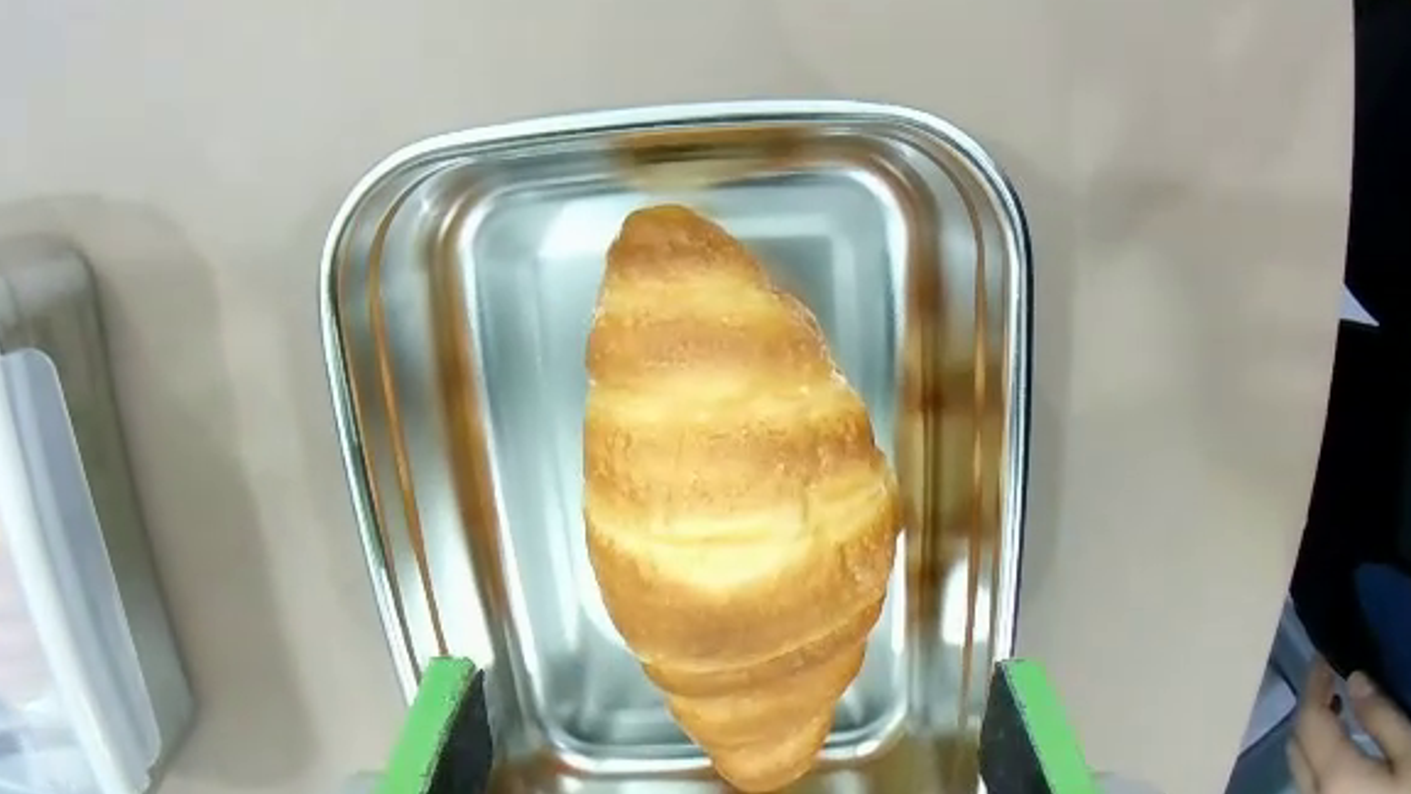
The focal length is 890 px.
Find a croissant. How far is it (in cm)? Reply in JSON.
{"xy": [738, 488], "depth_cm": 16.9}
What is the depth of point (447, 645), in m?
0.189
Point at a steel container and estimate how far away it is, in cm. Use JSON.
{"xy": [951, 219], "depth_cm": 16.7}
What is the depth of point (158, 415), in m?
0.213
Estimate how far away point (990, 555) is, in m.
0.169
